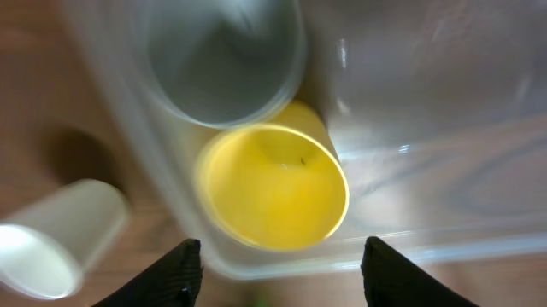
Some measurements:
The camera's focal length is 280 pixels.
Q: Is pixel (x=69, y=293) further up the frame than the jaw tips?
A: no
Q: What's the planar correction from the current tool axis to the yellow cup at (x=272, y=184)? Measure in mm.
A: 2 millimetres to the left, 39 millimetres down
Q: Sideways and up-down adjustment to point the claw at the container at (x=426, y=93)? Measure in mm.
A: 103 millimetres to the right, 26 millimetres up
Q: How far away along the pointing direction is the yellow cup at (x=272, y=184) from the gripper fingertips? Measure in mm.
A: about 104 millimetres
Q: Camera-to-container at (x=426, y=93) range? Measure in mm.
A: about 189 millimetres
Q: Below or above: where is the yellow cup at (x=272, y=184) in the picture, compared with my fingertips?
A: above
